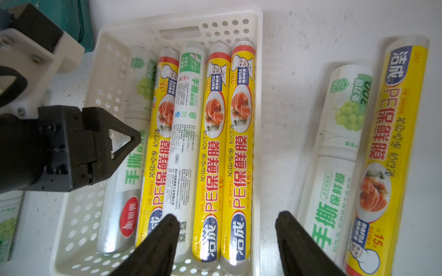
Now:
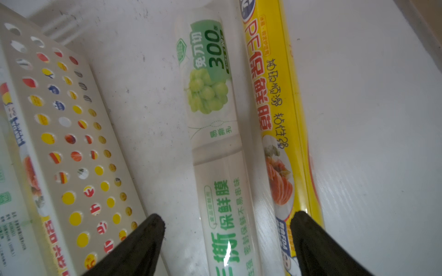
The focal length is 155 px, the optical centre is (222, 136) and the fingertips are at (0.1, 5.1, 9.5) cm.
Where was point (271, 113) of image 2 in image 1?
[387, 150]
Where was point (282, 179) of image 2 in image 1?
[379, 195]
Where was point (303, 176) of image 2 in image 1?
[397, 201]
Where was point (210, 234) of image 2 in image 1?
[318, 201]
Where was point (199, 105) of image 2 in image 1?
[344, 122]
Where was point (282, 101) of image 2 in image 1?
[400, 146]
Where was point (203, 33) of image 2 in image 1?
[364, 82]
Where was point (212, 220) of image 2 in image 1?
[324, 194]
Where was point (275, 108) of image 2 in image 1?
[393, 148]
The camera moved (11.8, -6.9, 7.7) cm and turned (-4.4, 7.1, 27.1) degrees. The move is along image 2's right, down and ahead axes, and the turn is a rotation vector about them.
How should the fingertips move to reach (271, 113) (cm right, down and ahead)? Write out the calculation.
Match in image 1: (387, 150)
Lens distortion: small
With the camera's turn undone = (387, 150) rotated by (4.4, -7.1, -27.1) degrees = (340, 73)
Parallax in x = 340 - 271 = 69 px
Pixels from centre = 340 - 222 = 118 px
Depth = (focal length × move right - pixels from centre × move ahead) / parallax = (155 × 11.8 - 118 × 7.7) / 69 = (1829 - 908.6) / 69 = 920.4 / 69 = 13.3 cm
Right of the camera ≈ 4.2 cm
Down from the camera ≈ -1.8 cm
From the fingertips = (right, down, depth) - fingertips = (4.2, -1.8, 13.3) - (0.1, 5.1, 9.5) = (4.1, -6.9, 3.8) cm
Is that point where the fingertips would close? no
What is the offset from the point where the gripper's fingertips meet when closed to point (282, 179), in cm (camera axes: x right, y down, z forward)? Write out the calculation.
Match in image 1: (379, 195)
Lens distortion: small
With the camera's turn undone = (379, 195) rotated by (4.4, -7.1, -27.1) degrees = (349, 112)
Parallax in x = 349 - 282 = 67 px
Pixels from centre = 349 - 222 = 127 px
Depth = (focal length × move right - pixels from centre × move ahead) / parallax = (155 × 11.8 - 127 × 7.7) / 67 = (1829 - 977.9) / 67 = 851.1 / 67 = 12.7 cm
Right of the camera ≈ 5.0 cm
Down from the camera ≈ 3.3 cm
From the fingertips = (right, down, depth) - fingertips = (5.0, 3.3, 12.7) - (0.1, 5.1, 9.5) = (4.9, -1.8, 3.2) cm
Is that point where the fingertips would close? no
